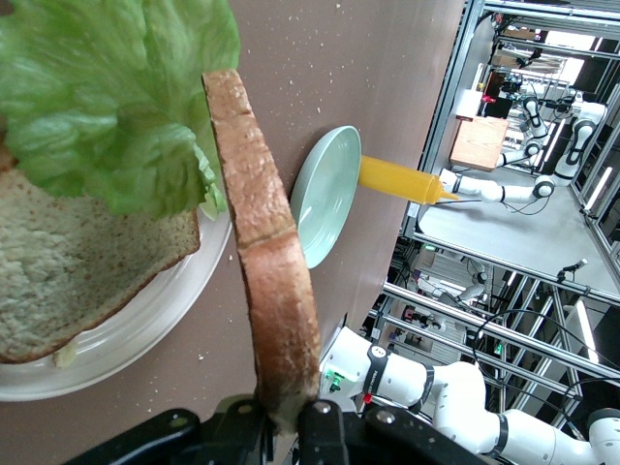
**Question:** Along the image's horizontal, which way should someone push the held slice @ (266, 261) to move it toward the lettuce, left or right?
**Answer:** left

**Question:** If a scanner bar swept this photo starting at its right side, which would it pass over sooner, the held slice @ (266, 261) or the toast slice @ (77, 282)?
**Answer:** the held slice

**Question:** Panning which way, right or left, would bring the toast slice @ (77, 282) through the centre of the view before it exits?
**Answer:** left

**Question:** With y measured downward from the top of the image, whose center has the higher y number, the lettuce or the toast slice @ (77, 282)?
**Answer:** the toast slice

